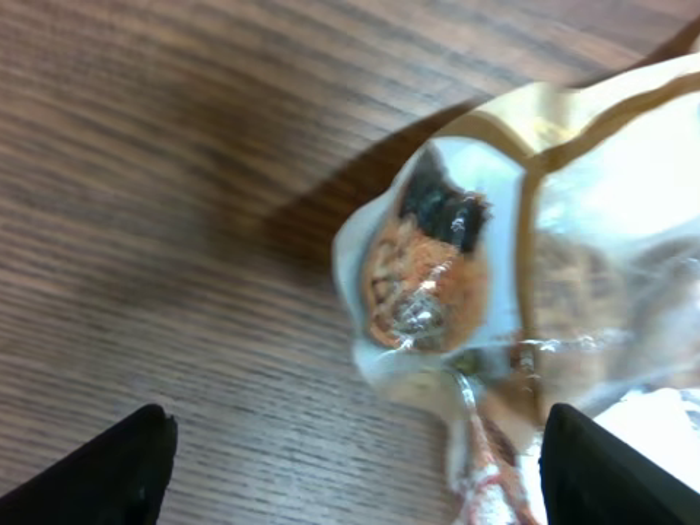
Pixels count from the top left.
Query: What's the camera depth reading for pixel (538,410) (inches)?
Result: ~4 inches
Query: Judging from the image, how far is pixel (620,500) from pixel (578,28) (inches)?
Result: ~4 inches
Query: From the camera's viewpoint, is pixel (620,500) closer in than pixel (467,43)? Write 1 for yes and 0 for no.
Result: 1
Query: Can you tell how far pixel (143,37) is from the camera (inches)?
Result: ~4 inches
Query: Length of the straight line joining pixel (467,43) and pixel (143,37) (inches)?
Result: ~3 inches
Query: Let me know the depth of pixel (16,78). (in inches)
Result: ~4 inches
